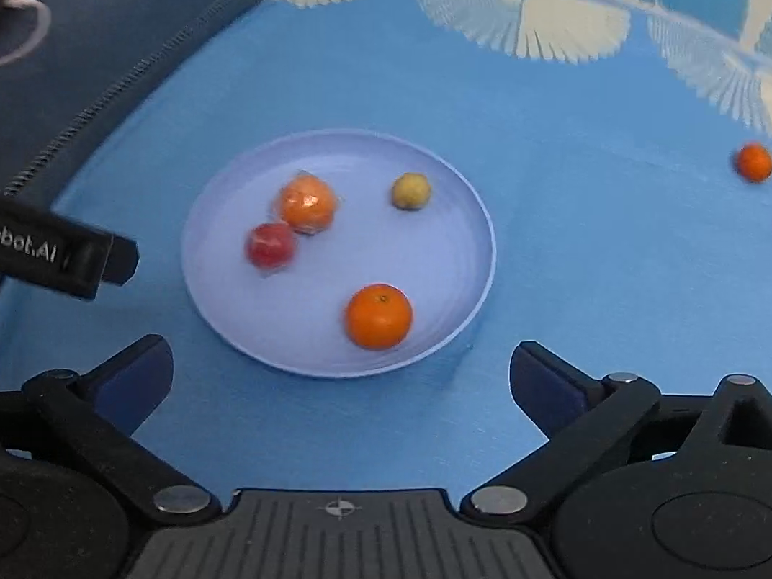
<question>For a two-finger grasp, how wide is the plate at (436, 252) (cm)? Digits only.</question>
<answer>19.9</answer>
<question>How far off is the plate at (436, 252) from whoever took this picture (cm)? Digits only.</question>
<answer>35.3</answer>
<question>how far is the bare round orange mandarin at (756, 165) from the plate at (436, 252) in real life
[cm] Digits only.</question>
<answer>31.8</answer>
